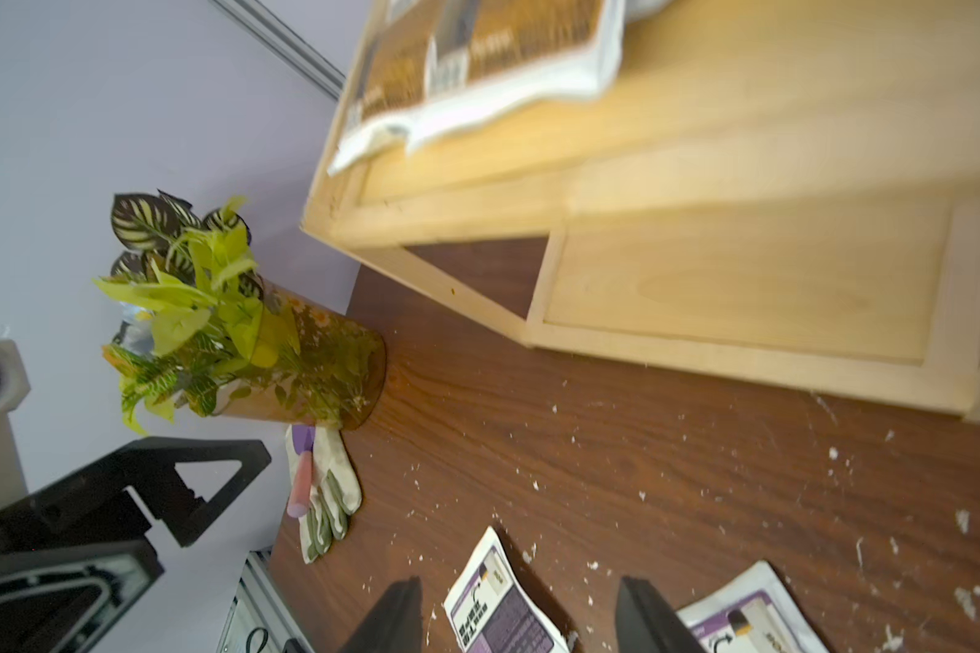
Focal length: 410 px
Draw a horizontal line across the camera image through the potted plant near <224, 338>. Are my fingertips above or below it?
below
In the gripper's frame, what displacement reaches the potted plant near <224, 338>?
28.4 cm left, 7.2 cm down and 32.8 cm forward
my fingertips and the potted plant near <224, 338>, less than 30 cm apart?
no
